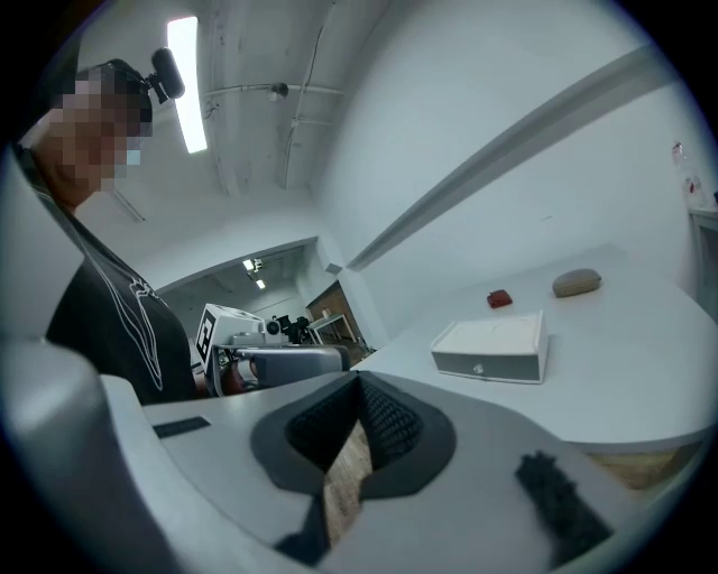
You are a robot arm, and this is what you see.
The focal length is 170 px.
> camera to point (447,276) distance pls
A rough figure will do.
1.3 metres
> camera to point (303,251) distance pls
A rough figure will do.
4.1 metres
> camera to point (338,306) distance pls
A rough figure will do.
3.6 metres
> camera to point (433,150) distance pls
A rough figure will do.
0.9 metres
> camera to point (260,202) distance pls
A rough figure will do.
2.1 metres
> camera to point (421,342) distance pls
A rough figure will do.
0.6 metres
